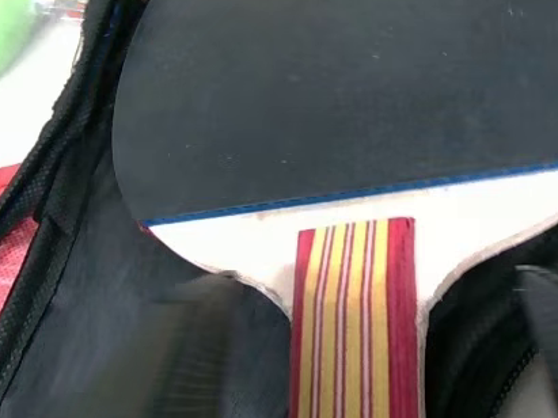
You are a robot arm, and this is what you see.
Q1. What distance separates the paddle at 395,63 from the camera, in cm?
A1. 15.5 cm.

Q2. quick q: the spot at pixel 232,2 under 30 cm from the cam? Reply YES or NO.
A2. YES

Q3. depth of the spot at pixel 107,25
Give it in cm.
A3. Looks like 21.9 cm.

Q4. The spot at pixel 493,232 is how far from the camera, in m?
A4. 0.119 m from the camera.

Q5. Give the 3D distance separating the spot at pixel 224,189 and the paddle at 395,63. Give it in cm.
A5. About 6.1 cm.

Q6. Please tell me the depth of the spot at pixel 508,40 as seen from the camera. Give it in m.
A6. The depth is 0.145 m.

